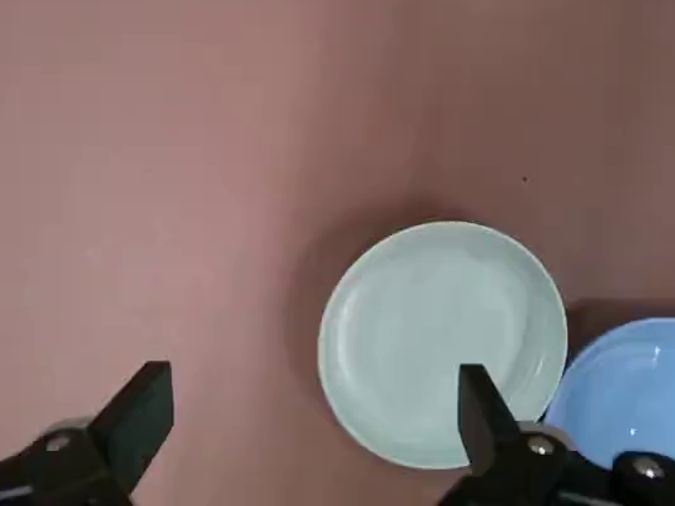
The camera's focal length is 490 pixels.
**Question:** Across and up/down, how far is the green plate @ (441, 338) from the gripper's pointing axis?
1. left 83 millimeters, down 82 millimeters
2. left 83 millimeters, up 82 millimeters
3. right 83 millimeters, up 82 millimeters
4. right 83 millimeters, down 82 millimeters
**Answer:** 4. right 83 millimeters, down 82 millimeters

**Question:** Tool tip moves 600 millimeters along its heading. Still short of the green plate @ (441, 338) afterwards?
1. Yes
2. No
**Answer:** 2. No

